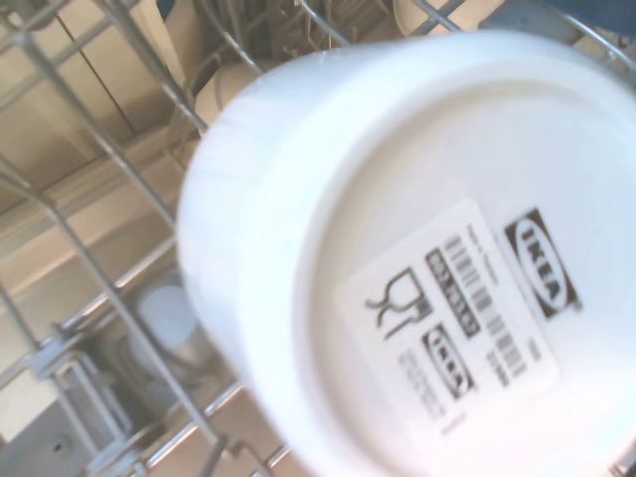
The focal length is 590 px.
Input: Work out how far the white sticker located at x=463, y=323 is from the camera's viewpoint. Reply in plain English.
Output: The white sticker located at x=463, y=323 lies at roughly 10.1 cm from the camera.
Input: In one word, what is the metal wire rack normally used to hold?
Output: Dishes
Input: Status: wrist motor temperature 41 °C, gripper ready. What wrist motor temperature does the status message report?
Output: The status message reports a wrist motor temperature of 41 °C.
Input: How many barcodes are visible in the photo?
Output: There is one barcode visible.
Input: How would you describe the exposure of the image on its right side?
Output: The right side of the image is very bright and appears overexposed.
